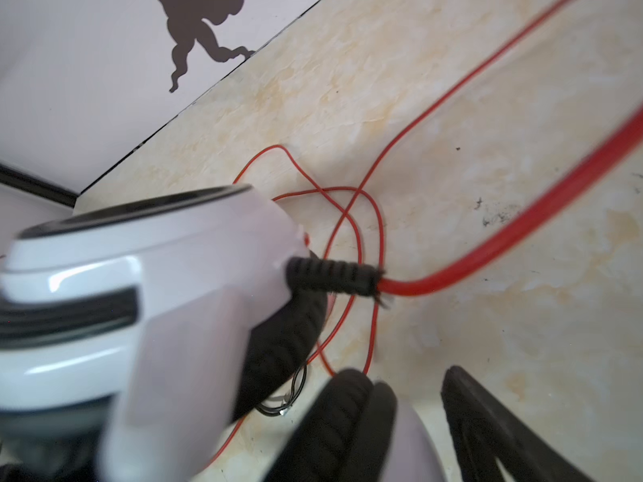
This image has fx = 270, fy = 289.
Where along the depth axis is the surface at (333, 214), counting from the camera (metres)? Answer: about 0.281 m
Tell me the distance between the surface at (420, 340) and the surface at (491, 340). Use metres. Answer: about 0.046 m
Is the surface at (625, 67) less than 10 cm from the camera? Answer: no
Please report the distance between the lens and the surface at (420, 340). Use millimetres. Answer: about 208 mm
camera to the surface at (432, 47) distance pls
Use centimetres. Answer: about 27.8 cm
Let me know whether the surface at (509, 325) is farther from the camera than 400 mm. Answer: no
